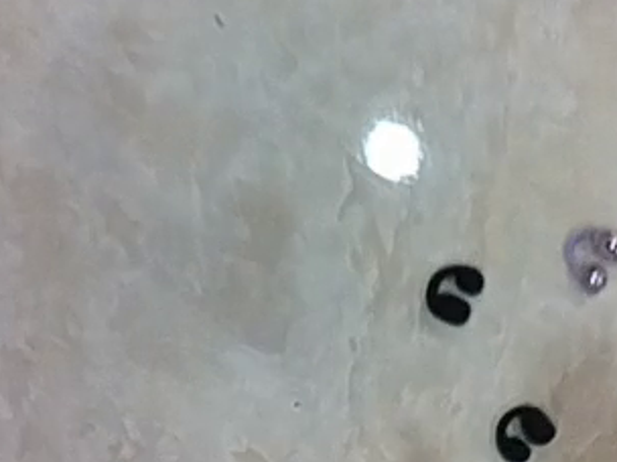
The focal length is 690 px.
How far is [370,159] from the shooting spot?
0.307 metres

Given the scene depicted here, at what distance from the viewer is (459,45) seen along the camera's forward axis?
0.299 m

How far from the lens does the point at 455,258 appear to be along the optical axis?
0.297 m

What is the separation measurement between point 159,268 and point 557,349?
188mm

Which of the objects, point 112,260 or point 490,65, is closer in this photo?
point 490,65

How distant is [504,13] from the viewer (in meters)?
0.295

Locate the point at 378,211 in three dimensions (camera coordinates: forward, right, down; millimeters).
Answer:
(306, 31, -9)

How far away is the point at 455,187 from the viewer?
298 mm

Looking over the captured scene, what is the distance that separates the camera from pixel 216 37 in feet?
1.073

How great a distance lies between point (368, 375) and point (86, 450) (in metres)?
0.155

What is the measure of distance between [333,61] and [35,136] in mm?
165

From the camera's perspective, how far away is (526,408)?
11.21 inches

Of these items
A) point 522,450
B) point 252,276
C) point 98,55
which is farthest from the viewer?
point 98,55

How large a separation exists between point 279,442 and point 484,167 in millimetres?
157

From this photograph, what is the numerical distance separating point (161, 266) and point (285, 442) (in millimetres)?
101

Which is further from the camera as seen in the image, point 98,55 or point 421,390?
point 98,55

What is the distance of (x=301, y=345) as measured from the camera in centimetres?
31.2

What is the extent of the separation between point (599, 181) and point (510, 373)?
0.307 feet

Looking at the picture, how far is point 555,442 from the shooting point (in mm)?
284

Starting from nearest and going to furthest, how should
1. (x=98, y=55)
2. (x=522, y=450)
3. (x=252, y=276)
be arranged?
(x=522, y=450) → (x=252, y=276) → (x=98, y=55)

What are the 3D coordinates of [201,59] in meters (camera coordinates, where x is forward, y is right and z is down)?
(0.328, -0.053, -0.083)

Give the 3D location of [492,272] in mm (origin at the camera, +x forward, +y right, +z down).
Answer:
(293, 79, 19)
